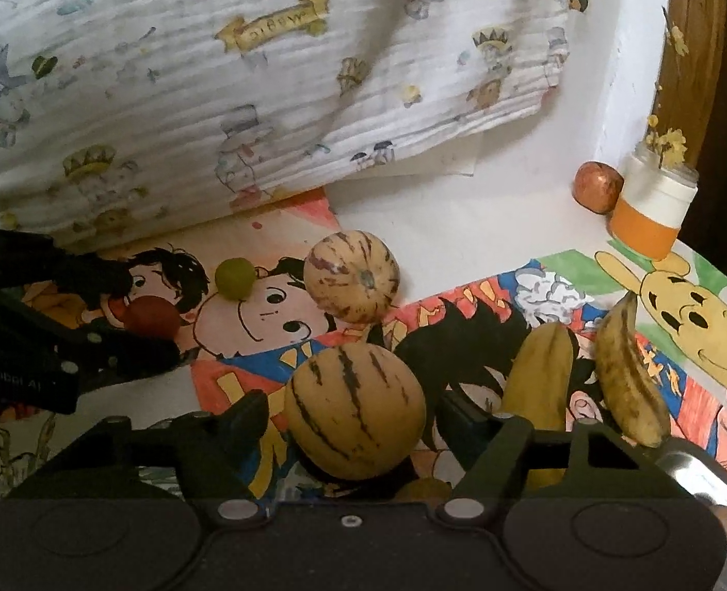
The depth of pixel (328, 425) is 124 mm.
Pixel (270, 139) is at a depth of 238 mm.
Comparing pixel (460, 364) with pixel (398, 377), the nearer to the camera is pixel (398, 377).
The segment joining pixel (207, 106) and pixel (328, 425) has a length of 198 mm.
